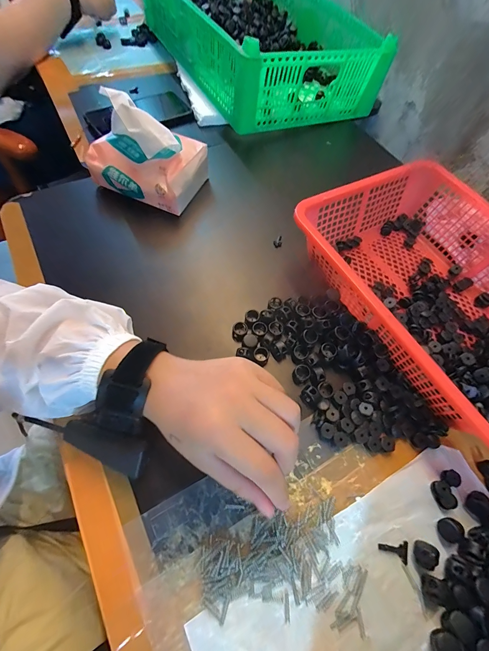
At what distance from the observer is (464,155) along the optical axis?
50.1 centimetres

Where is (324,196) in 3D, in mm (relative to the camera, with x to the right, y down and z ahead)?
(90, -146, 323)

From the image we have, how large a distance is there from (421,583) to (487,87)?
0.656 meters

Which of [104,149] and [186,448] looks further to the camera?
[104,149]

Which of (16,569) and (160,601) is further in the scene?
(16,569)

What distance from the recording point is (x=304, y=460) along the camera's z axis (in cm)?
26.2

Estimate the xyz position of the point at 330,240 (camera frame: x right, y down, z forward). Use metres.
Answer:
(0.113, -0.112, 0.373)

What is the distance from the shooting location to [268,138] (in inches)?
19.57

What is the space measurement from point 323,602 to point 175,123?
0.642 metres

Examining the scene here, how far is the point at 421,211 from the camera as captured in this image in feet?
1.287

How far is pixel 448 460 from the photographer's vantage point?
265 mm

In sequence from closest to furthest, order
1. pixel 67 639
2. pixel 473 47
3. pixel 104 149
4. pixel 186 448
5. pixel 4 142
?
pixel 186 448 → pixel 67 639 → pixel 104 149 → pixel 473 47 → pixel 4 142

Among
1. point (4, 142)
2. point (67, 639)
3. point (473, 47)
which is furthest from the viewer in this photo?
point (4, 142)

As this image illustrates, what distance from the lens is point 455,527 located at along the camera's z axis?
0.233 m

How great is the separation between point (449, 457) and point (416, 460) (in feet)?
0.105

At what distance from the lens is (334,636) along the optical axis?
207 mm

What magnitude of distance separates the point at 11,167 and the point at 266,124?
1.842 ft

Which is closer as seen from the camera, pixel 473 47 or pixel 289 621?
pixel 289 621

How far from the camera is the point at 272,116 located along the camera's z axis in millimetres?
478

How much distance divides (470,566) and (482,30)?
68.2cm

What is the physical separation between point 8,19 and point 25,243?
0.432 m

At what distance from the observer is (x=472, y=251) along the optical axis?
1.182 ft

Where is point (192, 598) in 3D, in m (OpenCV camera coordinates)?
(-0.038, 0.203, 0.212)
